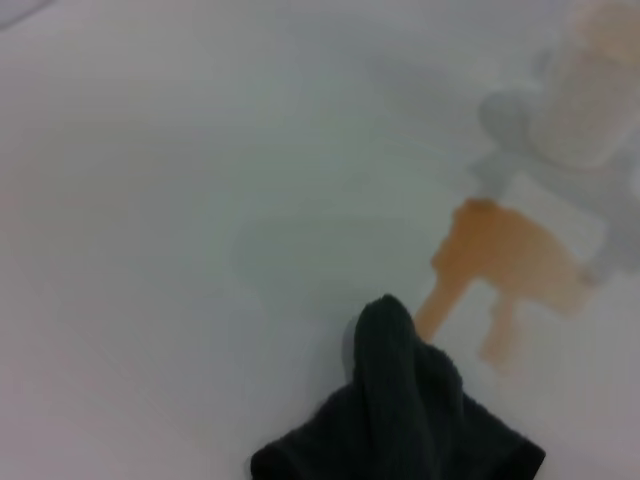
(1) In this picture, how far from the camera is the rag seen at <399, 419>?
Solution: 23.4 cm
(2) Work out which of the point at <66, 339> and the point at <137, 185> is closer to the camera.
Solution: the point at <66, 339>
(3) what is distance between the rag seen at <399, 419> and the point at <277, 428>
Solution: 5.2 cm
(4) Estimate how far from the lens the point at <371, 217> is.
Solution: 33.5 cm
